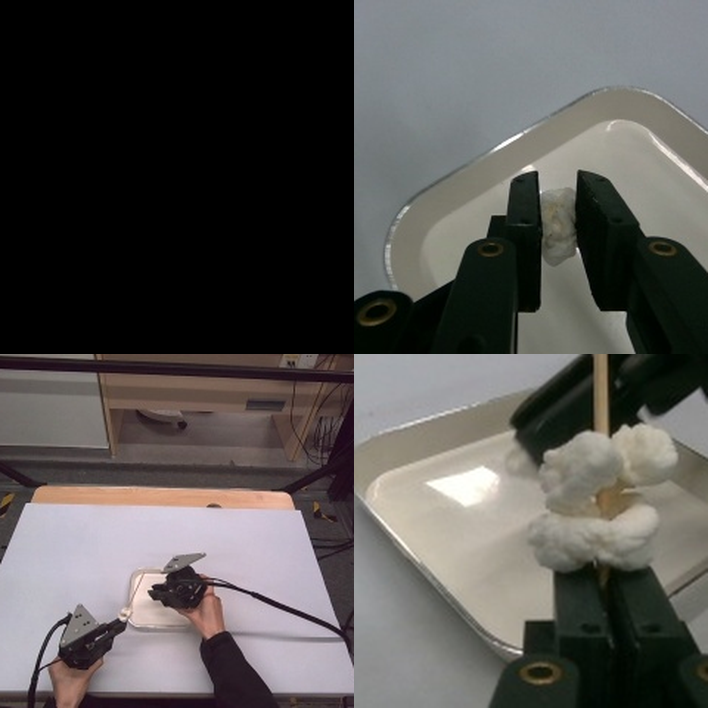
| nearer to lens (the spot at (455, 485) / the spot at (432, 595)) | spot at (432, 595) |
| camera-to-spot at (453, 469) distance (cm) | 24.9 |
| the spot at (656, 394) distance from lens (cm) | 16.2 |
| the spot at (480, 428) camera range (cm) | 26.9 |
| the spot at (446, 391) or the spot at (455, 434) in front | spot at (455, 434) |
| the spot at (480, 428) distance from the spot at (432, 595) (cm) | 11.3 |
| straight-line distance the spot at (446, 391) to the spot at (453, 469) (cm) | 9.0 |
